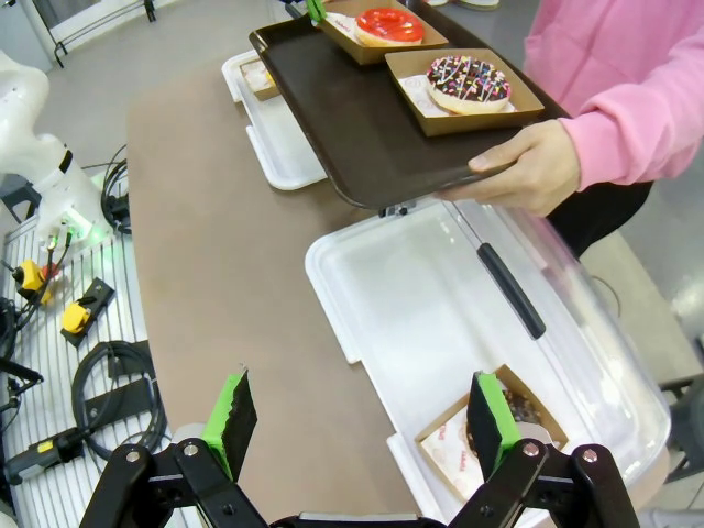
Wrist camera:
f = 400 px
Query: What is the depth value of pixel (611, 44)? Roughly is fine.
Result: 41 cm
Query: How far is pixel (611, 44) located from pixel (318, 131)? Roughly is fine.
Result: 44 cm
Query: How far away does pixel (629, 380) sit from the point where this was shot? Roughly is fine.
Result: 43 cm
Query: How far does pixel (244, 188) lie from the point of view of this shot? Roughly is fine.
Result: 64 cm
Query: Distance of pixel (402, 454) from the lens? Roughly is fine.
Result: 41 cm
